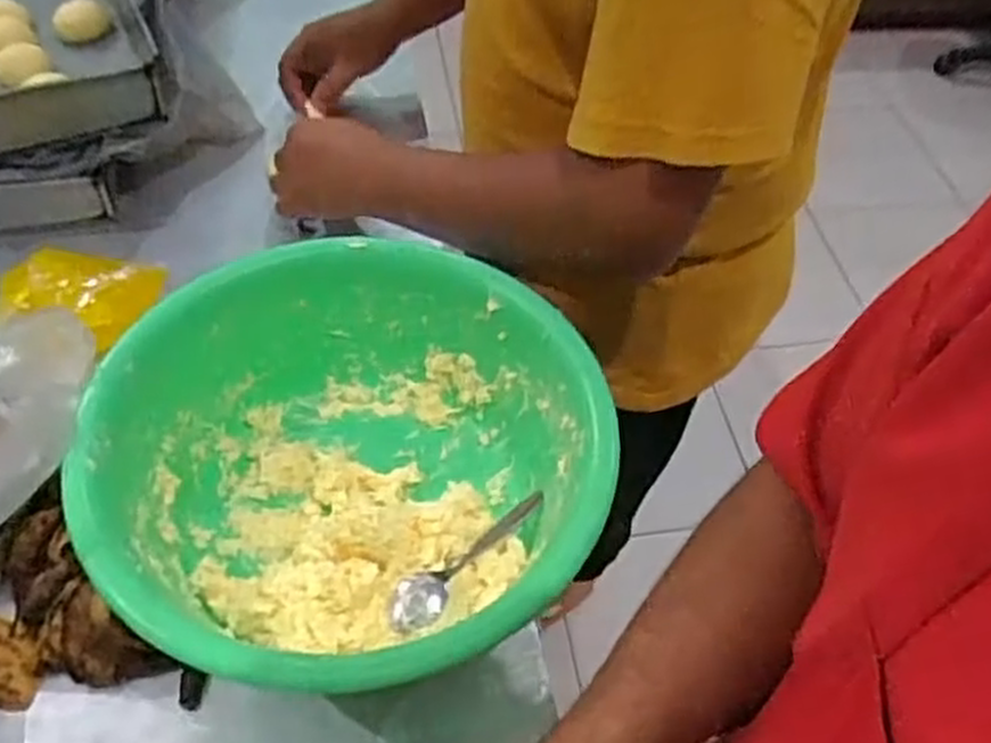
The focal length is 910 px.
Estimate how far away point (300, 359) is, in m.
0.520
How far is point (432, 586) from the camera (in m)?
0.564
